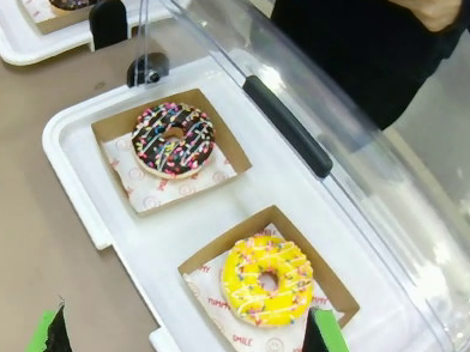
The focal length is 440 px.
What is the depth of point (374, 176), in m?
0.293
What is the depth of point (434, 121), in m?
1.838
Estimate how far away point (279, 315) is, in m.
0.393
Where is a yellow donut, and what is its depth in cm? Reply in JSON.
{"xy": [261, 255], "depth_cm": 41.8}
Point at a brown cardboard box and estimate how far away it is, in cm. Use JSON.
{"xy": [333, 286], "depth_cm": 41.7}
